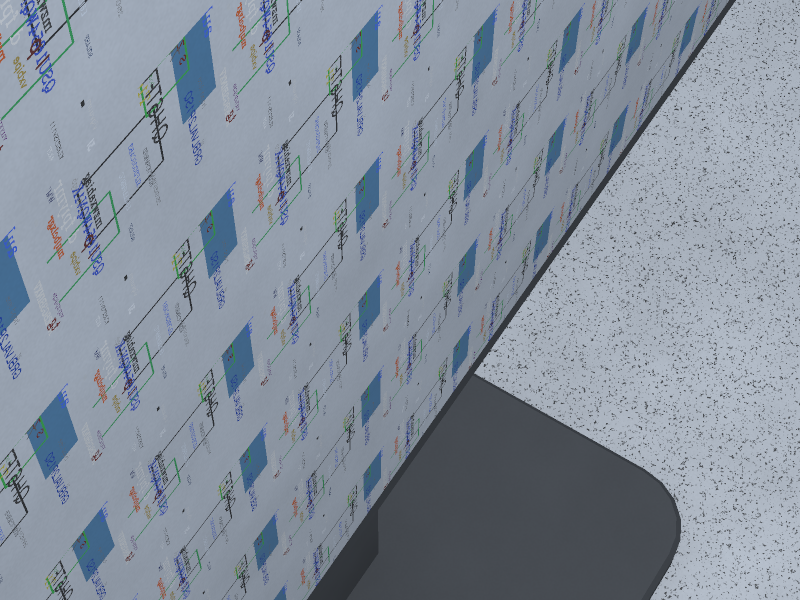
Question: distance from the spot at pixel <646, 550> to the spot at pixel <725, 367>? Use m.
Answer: 0.090 meters

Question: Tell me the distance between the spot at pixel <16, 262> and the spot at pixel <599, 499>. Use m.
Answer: 0.409 meters

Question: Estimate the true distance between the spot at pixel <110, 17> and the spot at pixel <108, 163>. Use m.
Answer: 0.030 meters

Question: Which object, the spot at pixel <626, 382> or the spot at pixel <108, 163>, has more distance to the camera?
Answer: The spot at pixel <626, 382>

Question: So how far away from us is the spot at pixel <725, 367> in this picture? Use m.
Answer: 0.690 meters

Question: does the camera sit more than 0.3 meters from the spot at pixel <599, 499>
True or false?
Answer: True

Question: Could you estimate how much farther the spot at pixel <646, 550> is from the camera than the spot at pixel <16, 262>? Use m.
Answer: 0.369 meters

